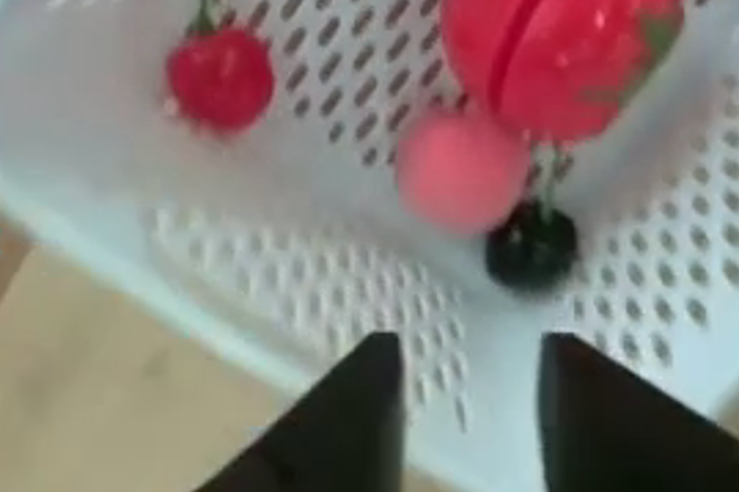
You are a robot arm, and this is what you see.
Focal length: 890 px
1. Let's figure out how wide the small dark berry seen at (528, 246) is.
1.0 inches.
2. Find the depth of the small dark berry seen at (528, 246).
9.1 inches.
